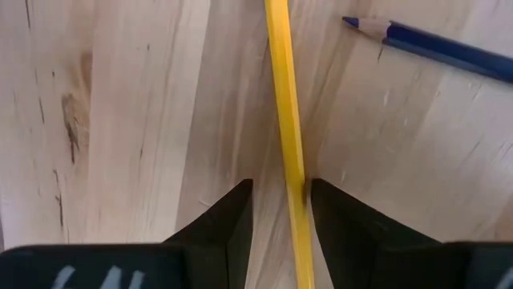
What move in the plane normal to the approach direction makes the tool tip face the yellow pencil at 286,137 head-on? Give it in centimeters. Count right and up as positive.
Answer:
(-0.1, +2.3)
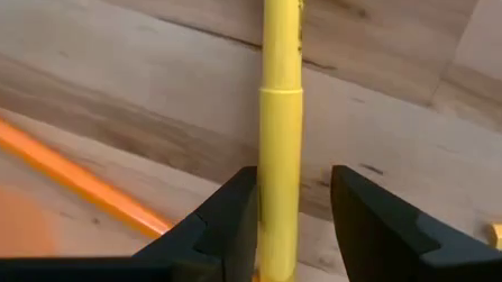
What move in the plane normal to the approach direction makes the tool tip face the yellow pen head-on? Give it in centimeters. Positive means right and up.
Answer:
(-0.6, +2.1)
